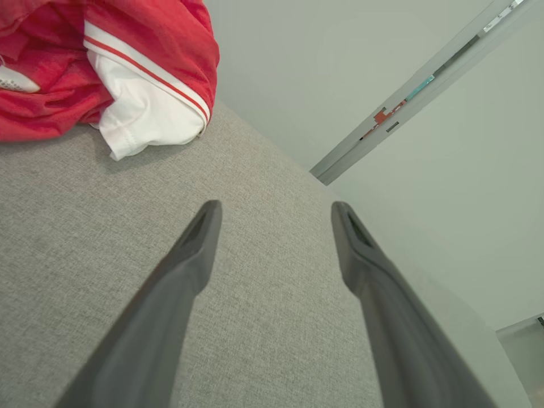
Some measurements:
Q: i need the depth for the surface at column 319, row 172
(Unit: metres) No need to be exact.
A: 0.81
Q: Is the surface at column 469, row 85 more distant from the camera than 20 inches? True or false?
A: True
